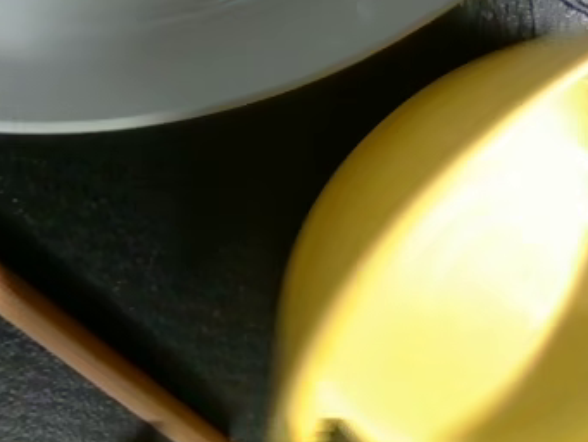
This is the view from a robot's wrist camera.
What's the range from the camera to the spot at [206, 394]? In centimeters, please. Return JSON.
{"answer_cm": 11.6}
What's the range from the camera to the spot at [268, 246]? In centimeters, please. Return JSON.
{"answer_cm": 10.7}
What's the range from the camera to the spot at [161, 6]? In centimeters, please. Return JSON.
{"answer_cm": 8.5}
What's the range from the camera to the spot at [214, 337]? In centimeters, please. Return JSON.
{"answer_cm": 11.1}
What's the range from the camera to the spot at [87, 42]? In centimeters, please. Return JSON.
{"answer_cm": 8.2}
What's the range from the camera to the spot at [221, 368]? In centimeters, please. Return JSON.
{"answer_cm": 11.4}
